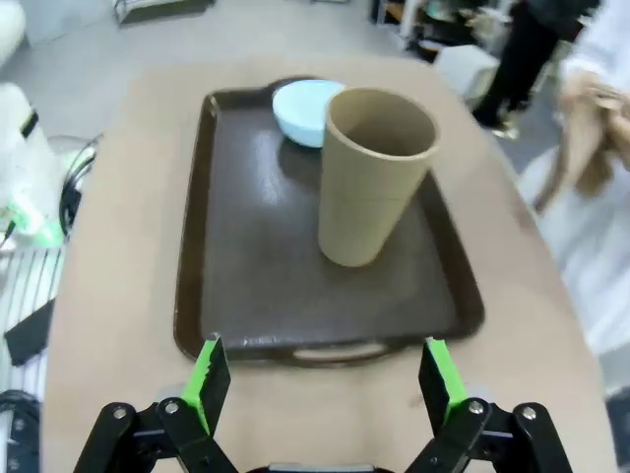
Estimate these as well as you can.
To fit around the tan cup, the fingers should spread 0.075 m.
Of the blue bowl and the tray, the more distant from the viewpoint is the blue bowl.
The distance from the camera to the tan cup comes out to 0.236 m.
